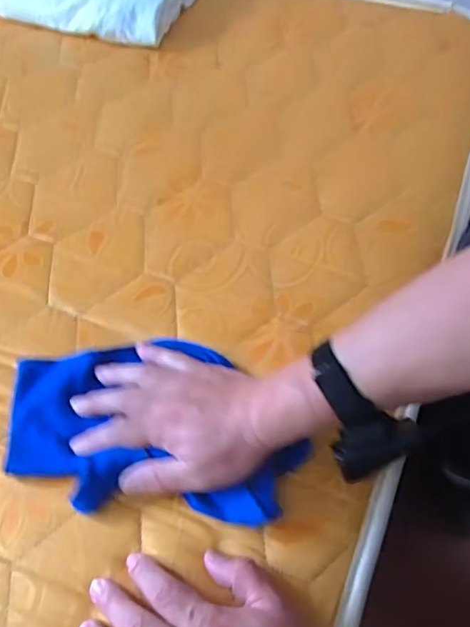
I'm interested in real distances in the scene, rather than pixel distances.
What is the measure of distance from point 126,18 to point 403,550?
0.946 metres

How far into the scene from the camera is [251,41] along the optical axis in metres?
0.839

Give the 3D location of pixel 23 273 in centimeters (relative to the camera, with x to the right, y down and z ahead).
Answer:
(-22.8, -4.3, 58.8)

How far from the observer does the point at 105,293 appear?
576mm

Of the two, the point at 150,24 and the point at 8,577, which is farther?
the point at 150,24

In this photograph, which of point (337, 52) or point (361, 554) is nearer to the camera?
point (361, 554)

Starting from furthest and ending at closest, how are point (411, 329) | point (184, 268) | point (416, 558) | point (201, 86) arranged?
point (416, 558) > point (201, 86) > point (184, 268) > point (411, 329)

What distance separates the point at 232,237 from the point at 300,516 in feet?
0.992

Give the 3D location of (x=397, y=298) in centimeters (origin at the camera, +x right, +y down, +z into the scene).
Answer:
(11.9, -1.1, 40.2)

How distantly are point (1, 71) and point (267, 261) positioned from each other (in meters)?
0.517

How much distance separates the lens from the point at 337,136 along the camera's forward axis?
2.333 ft

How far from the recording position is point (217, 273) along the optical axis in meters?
0.583

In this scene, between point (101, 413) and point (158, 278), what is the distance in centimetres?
16.1

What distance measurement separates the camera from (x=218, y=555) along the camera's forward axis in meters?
0.437

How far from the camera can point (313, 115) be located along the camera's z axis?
2.395ft

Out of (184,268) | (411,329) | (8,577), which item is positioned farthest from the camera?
(184,268)

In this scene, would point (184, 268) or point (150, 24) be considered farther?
point (150, 24)

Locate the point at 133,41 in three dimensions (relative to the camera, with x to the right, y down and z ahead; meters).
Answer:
(-0.150, -0.401, 0.812)

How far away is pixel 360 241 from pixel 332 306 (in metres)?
0.096

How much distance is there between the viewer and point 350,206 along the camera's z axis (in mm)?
642

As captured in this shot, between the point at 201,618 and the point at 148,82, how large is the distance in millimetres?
676

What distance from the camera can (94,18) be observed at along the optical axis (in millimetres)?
813

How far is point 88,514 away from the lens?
1.467ft
